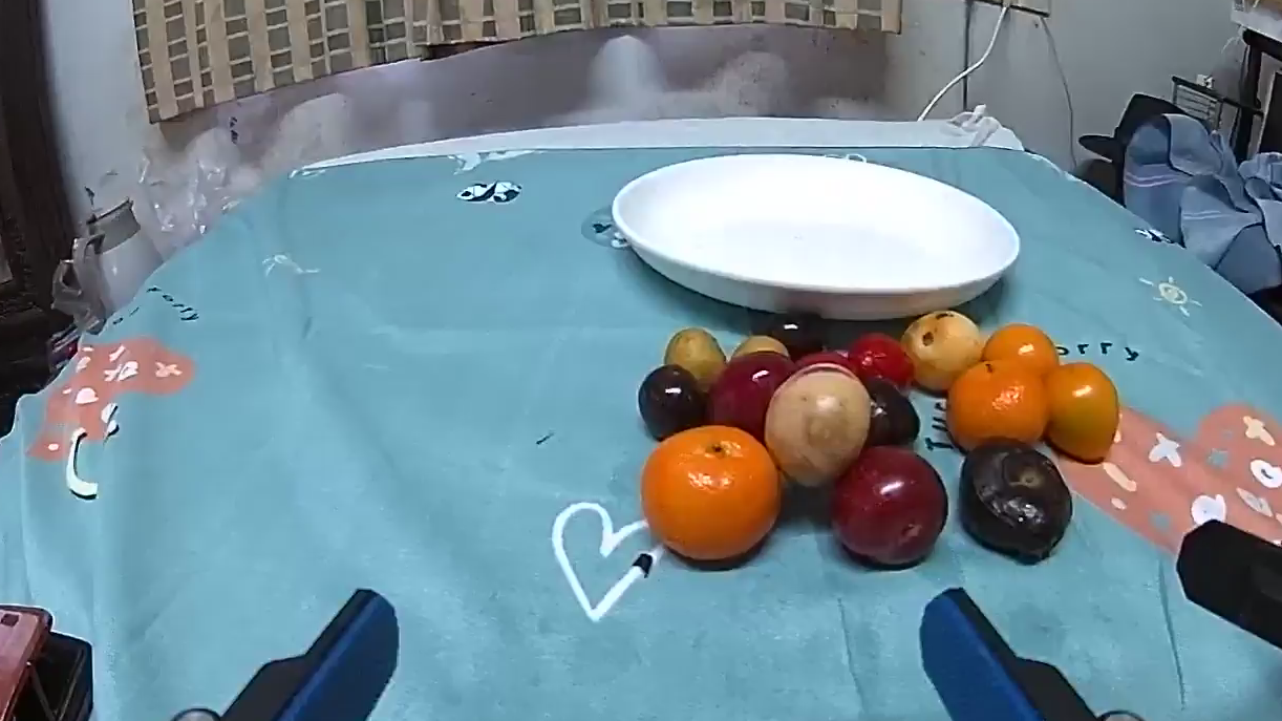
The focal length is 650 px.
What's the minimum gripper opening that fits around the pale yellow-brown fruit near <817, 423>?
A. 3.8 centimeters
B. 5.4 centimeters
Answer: A.
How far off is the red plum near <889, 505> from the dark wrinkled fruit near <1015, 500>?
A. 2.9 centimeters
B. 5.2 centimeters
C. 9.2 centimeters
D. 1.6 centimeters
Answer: B.
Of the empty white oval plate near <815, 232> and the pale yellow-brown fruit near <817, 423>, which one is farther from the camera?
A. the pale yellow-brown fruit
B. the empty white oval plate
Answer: B.
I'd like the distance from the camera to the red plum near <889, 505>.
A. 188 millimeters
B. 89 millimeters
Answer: A.
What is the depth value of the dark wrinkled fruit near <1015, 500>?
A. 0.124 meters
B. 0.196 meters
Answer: B.
